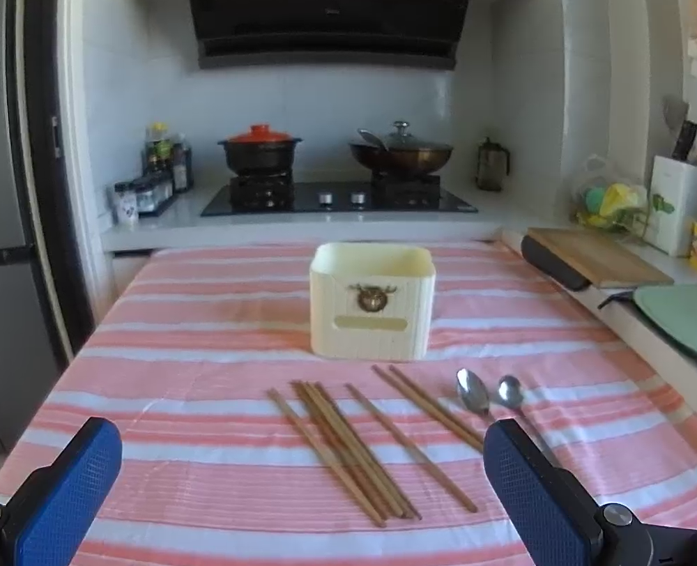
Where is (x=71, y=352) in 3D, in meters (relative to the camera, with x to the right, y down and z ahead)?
(-0.746, 0.185, 0.982)

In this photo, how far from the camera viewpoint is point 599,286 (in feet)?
2.223

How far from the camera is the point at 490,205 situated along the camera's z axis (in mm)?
1255

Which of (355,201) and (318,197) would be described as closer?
(355,201)

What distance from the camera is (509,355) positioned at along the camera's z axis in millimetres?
595

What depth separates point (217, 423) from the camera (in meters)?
0.449

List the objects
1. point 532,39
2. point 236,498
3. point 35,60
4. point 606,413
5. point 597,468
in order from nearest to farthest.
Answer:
point 236,498 → point 597,468 → point 606,413 → point 35,60 → point 532,39

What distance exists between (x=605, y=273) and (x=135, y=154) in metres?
1.302

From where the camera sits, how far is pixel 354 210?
3.661ft

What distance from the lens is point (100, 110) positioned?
0.911 meters

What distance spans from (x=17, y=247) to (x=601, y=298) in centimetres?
131.4

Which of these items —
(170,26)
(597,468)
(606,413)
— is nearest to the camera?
(597,468)

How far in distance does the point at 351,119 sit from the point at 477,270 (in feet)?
2.798

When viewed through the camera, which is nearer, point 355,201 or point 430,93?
point 355,201

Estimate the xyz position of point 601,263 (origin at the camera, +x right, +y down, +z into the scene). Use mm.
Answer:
(504, -42, 750)

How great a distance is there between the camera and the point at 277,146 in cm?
117.3

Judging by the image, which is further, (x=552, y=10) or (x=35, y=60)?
(x=552, y=10)

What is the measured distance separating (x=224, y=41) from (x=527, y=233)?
1086mm

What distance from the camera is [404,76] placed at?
1.440 metres

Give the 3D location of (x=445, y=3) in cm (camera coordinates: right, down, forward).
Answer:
(33.7, -90.3, 116.5)

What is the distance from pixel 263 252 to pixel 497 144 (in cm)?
96.6

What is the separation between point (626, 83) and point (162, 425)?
1.381 m

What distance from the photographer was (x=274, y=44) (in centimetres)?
125.3
